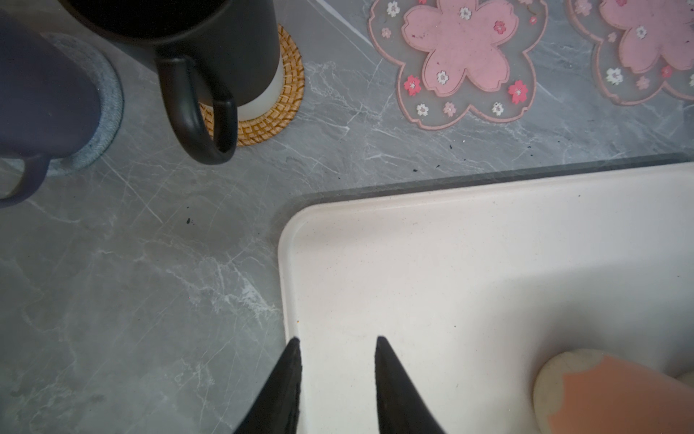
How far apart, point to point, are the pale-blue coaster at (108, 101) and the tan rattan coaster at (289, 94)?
0.145 m
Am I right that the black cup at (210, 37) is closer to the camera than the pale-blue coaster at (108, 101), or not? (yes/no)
yes
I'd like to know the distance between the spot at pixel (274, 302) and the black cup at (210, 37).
0.169 m
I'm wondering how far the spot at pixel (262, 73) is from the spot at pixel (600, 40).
0.289 m
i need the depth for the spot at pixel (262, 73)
0.152 m
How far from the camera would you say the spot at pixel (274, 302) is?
0.200 m
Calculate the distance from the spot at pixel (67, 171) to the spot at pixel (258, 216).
0.155 m
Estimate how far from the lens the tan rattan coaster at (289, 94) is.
0.200 m
